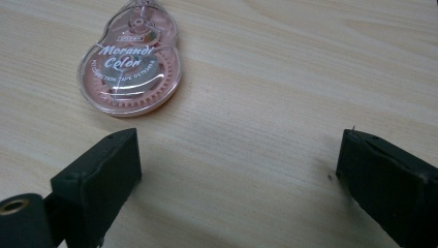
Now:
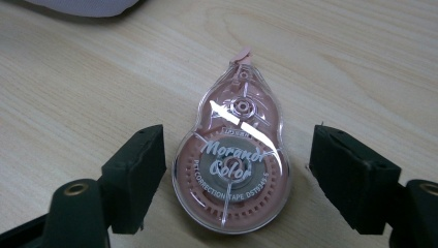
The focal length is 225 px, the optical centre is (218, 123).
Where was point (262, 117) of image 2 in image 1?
[158, 27]
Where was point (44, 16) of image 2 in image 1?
out of view
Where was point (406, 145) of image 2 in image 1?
[289, 42]
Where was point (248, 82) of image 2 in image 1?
[147, 7]
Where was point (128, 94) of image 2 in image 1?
[49, 36]
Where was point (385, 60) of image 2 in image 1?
out of view
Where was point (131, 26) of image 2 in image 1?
out of view
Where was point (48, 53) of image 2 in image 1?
out of view
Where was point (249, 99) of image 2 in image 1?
[145, 18]
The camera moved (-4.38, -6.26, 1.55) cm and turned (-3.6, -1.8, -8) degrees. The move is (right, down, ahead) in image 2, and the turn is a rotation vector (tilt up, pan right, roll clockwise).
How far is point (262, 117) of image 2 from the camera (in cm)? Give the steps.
In image 1: (158, 27)
Lens distortion: small
Corrected for the turn = (158, 27) rotated by (3.6, 1.8, 8) degrees = (179, 3)
Parallax in y = 3 − 117 = -114 px
Pixels from centre = 3 − 123 = -120 px
Depth = (focal length × move down − pixels from centre × move ahead) ÷ parallax = (225 × (-6.26) − (-120) × 1.55) ÷ (-114) = (-1408.5 − (-186)) ÷ (-114) = -1222.5 ÷ (-114) = 10.7 cm
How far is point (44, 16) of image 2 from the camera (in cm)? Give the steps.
In image 1: out of view, so can't triangulate
Estimated depth ≈ 15.0 cm
